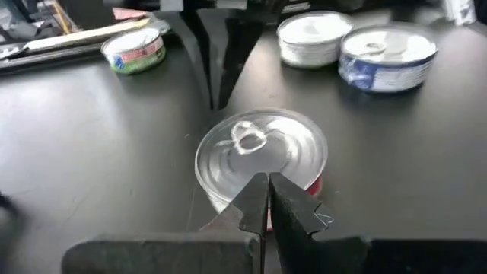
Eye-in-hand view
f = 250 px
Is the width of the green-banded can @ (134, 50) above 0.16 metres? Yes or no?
No
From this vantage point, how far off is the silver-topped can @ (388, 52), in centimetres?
23.0 centimetres
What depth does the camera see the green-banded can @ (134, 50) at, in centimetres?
33.3 centimetres
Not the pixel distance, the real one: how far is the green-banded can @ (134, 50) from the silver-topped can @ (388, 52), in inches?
12.1 inches
